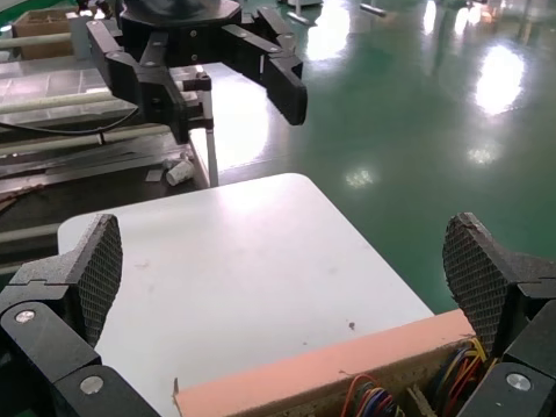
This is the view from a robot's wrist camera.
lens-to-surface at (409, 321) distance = 757 mm
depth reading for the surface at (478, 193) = 2432 mm
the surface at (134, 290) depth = 810 mm
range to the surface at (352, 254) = 880 mm
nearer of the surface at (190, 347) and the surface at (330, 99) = The surface at (190, 347)
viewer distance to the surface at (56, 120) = 1378 mm
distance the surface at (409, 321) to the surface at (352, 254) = 164 mm
